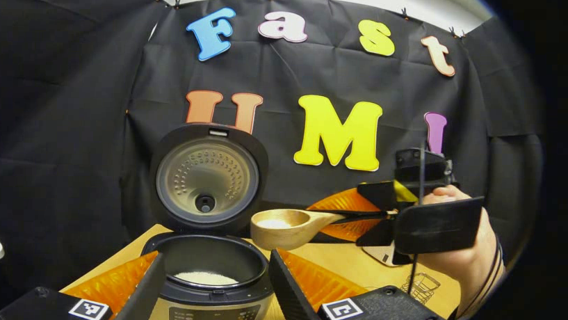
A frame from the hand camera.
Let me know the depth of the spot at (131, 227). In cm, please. 75.3 centimetres
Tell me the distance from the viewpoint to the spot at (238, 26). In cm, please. 84.5 centimetres
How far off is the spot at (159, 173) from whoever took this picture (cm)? 33.3 centimetres
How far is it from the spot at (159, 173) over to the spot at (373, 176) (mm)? 710 millimetres
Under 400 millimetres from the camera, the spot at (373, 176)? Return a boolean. false
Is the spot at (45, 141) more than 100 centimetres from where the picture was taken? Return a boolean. false
